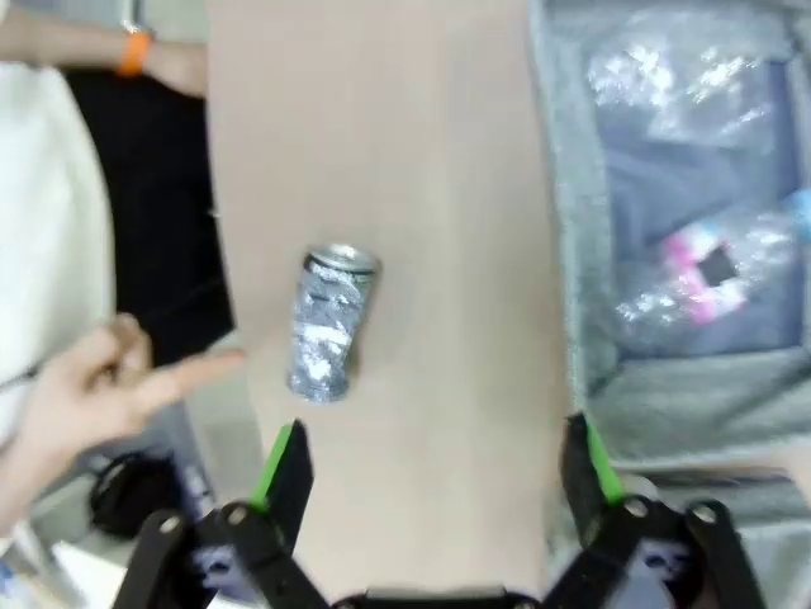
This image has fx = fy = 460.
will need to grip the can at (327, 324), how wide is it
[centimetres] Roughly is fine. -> 5 cm
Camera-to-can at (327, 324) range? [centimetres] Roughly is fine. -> 32 cm
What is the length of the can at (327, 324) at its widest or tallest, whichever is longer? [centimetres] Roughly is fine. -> 12 cm
